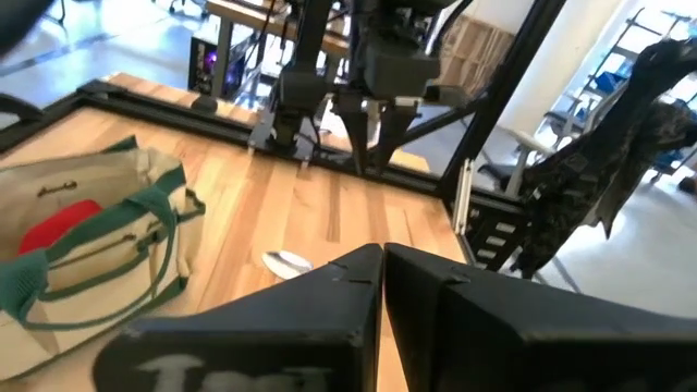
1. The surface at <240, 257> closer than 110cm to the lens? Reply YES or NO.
YES
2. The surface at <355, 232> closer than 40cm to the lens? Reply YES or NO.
NO
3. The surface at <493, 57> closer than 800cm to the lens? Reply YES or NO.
YES
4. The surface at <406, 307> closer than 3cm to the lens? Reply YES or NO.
NO
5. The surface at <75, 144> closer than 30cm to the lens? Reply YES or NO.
NO
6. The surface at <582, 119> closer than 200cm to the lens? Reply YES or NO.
NO
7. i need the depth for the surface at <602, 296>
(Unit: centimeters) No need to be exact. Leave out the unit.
224
